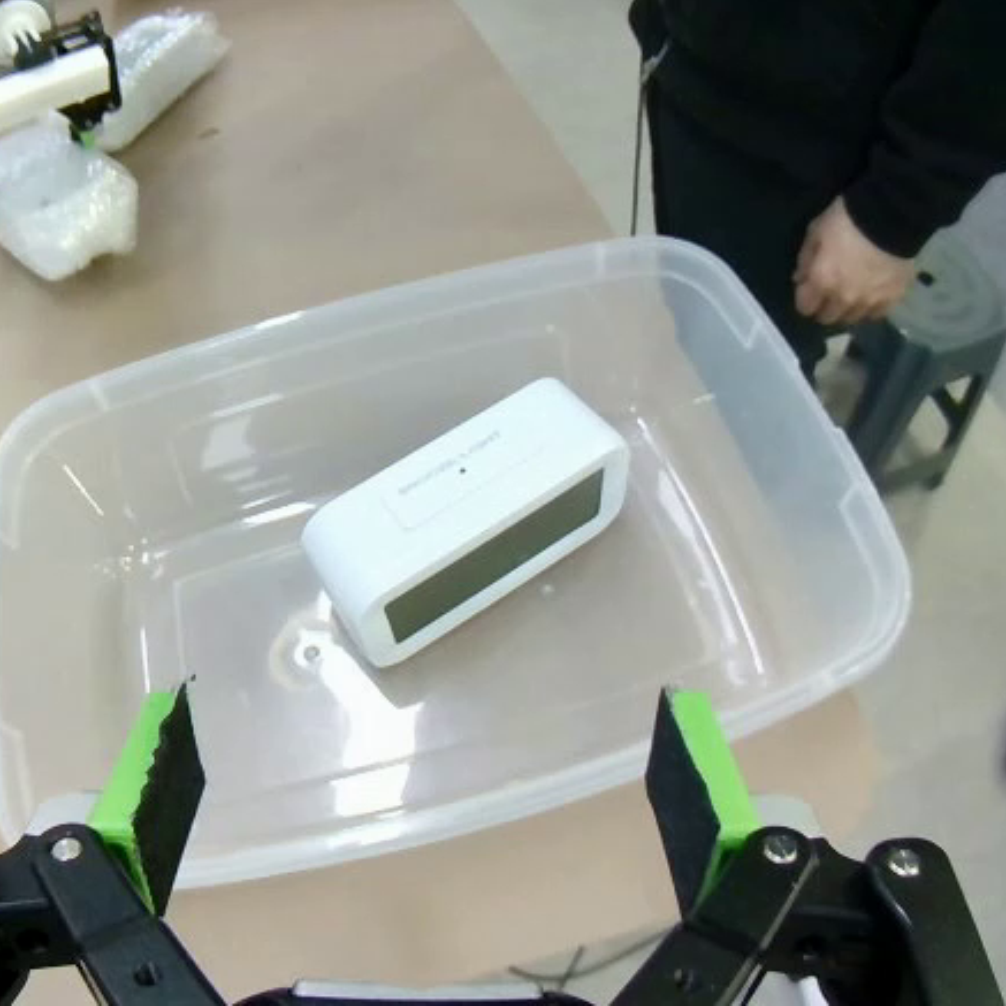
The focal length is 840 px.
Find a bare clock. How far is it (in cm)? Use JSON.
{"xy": [466, 512], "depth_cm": 32.0}
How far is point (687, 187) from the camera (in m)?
0.665
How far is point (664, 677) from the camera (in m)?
0.344
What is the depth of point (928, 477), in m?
1.295
